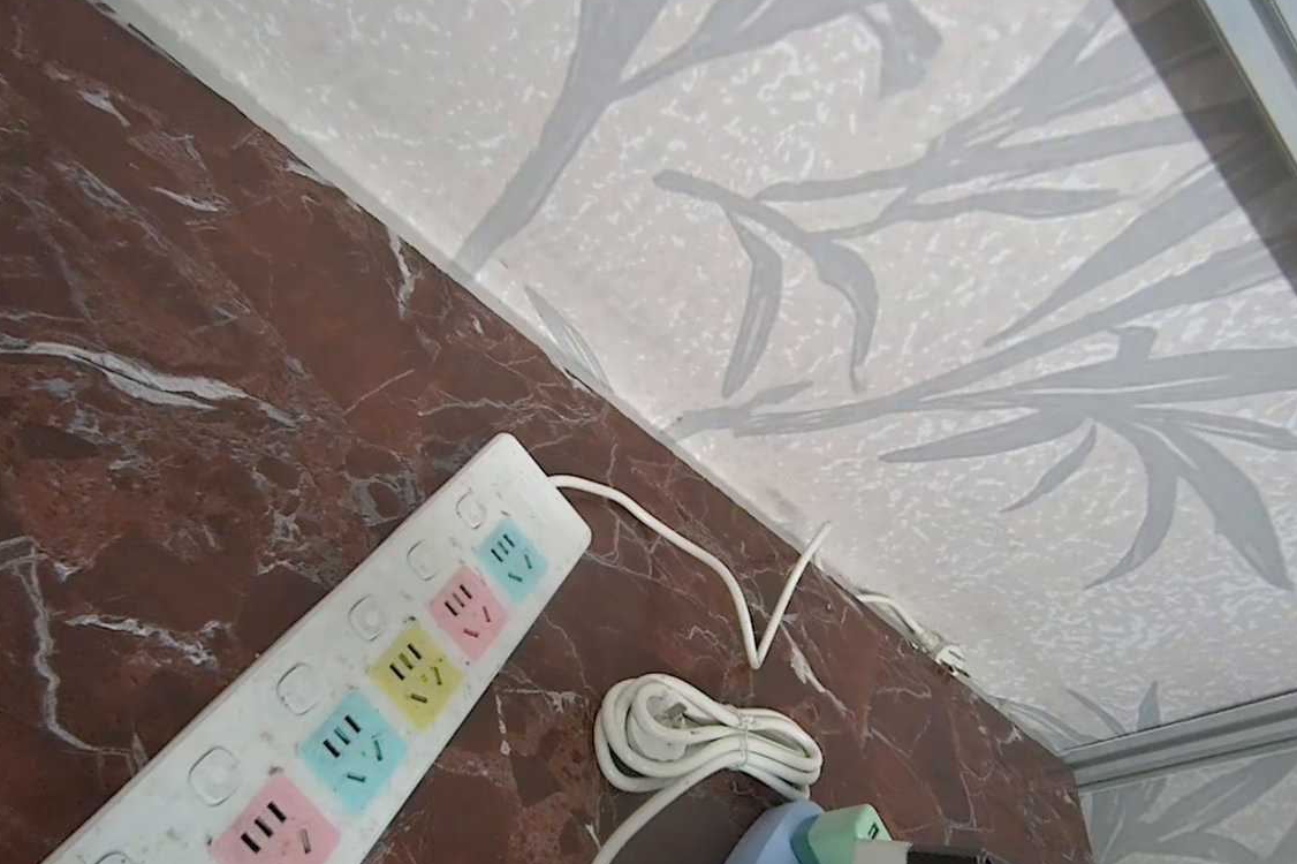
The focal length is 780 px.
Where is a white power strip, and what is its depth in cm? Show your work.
Pixel: (263, 801)
Opposite edges: (210, 703), (360, 863)
Span in pixels = √((360 − 210)² + (863 − 703)²) = 219 px
Real span ≈ 7.9 cm
Distance = focal length × real span / span in pixels = 780 × 7.9 / 219 = 28.1 cm
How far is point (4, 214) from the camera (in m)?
0.343
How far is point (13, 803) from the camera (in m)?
0.259
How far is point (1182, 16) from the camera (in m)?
0.391
